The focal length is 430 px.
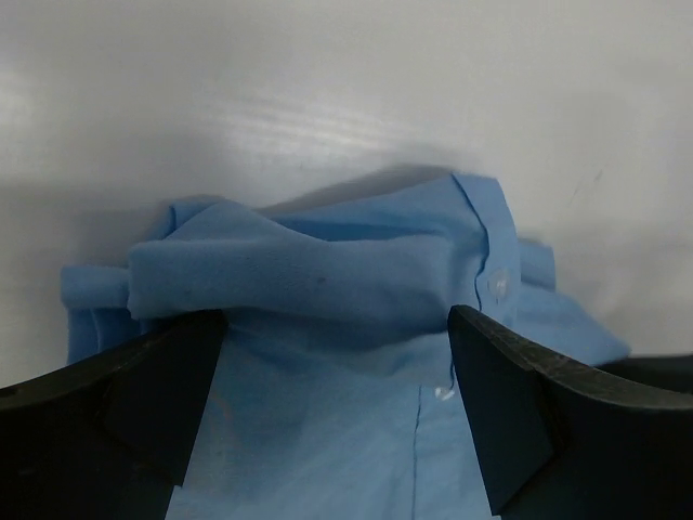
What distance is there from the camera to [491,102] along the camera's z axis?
18.2 cm

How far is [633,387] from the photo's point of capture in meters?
0.076

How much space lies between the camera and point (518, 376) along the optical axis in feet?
0.299

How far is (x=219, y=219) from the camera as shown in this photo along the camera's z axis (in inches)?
5.26

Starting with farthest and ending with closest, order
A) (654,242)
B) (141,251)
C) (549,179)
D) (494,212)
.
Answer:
(654,242)
(549,179)
(494,212)
(141,251)

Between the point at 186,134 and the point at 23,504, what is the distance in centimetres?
9.9

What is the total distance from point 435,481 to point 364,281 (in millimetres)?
153

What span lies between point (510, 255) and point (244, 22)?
0.134 metres

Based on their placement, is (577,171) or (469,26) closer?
(469,26)

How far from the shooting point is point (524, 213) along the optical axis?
0.707ft

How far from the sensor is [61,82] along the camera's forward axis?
110mm

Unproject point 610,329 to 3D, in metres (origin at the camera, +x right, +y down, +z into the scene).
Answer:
(0.192, 0.050, 0.303)

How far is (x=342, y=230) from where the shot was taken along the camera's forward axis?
151 millimetres

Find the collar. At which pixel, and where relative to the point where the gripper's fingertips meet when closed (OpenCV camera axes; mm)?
(326, 265), offset (0, -15, -18)

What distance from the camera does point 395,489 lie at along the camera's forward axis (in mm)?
216

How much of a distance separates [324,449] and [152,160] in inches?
5.03

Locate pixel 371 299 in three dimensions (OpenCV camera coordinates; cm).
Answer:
(0.9, 1.2, 14.0)

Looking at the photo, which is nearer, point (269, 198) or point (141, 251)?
point (141, 251)
